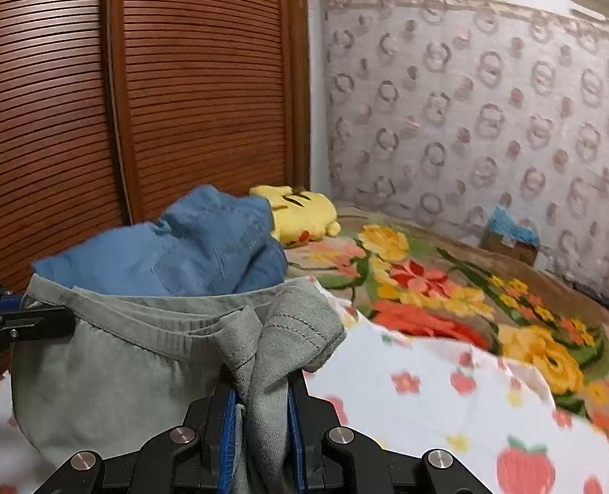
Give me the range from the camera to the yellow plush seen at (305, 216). 115.1 centimetres
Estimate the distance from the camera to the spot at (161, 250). 35.1 centimetres
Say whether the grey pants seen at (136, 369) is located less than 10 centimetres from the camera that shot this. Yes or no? No
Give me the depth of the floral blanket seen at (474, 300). 97.8 centimetres
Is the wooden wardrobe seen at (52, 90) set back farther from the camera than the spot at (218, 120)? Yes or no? No
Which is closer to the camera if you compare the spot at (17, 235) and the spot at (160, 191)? The spot at (17, 235)
